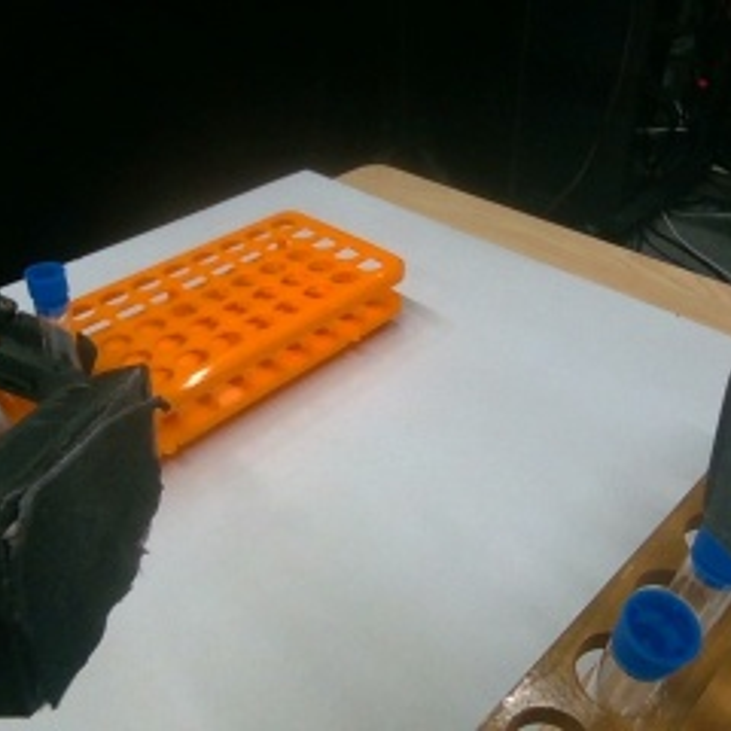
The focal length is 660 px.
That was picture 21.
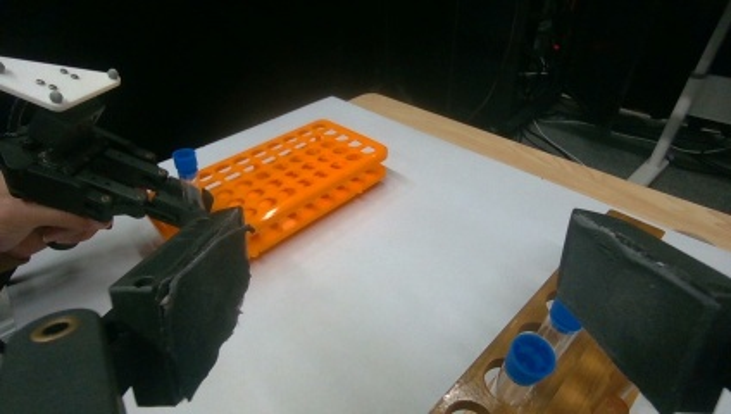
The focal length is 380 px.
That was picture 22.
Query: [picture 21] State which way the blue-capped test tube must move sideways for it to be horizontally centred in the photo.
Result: right
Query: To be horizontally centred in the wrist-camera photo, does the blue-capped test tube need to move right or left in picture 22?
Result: right
